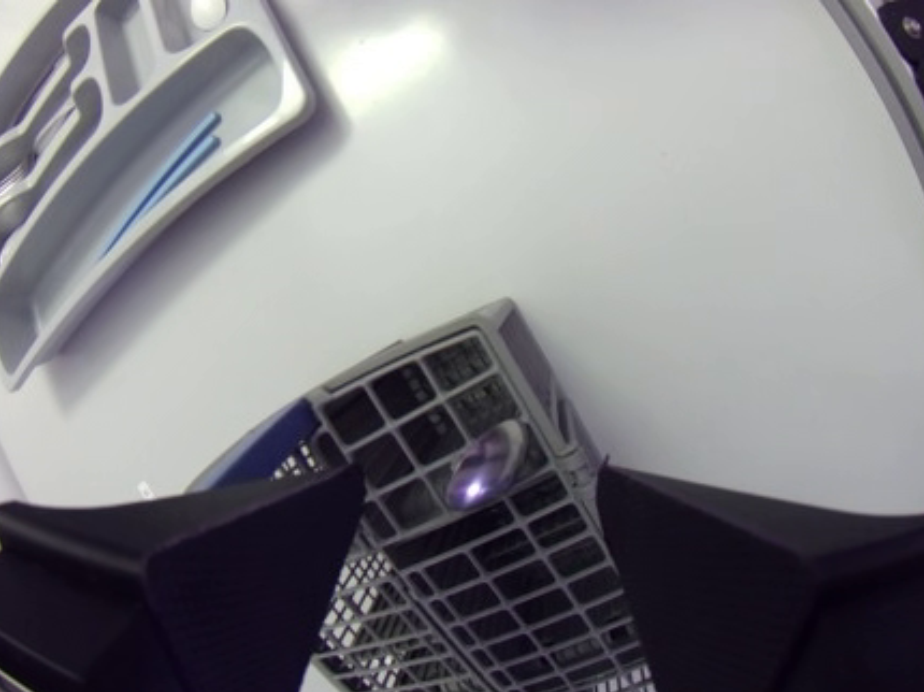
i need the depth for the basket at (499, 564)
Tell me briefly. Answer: The depth of the basket at (499, 564) is 160 mm.
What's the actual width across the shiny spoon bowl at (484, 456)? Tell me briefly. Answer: The real width of the shiny spoon bowl at (484, 456) is roughly 17 mm.
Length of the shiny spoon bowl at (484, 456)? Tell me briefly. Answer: A ruler laid along the shiny spoon bowl at (484, 456) would read about 30 mm.
